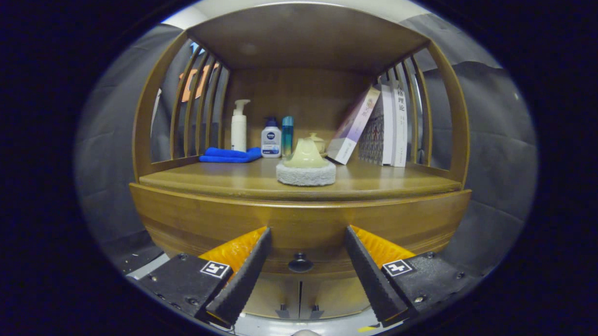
How far back from the lens is pixel (412, 229) (millimeters)? Answer in a sentence. -> Measured from the camera, pixel (412, 229) is 142 mm away.
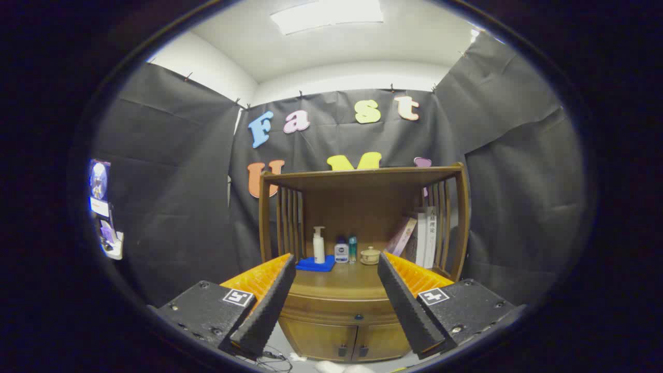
How far back from the lens is pixel (257, 127) (millimeters)? Answer in a sentence. -> Measured from the camera, pixel (257, 127) is 1174 mm away.
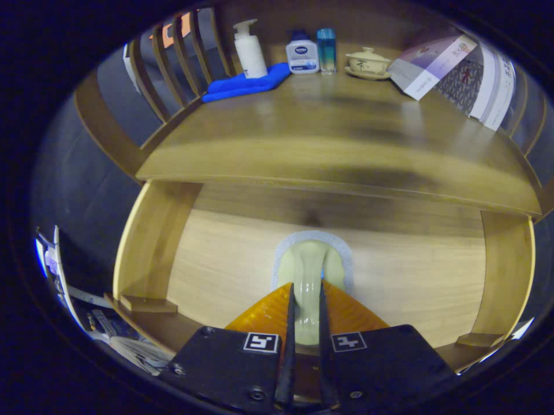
How far back from the lens is the countertop at pixel (335, 138) (millimeters)? Answer in a sentence. -> Measured from the camera, the countertop at pixel (335, 138) is 143 mm away.
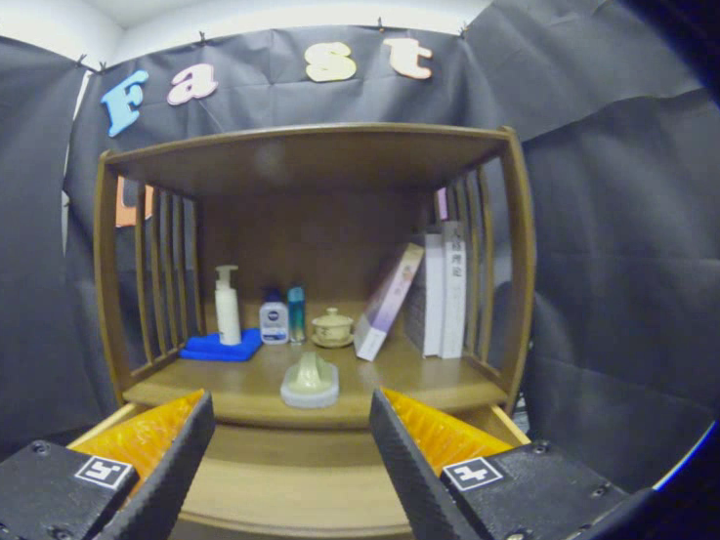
How far back from the lens is the bench at pixel (246, 394) (millimeters)? Answer in a sentence. -> Measured from the camera, the bench at pixel (246, 394) is 385 mm away.
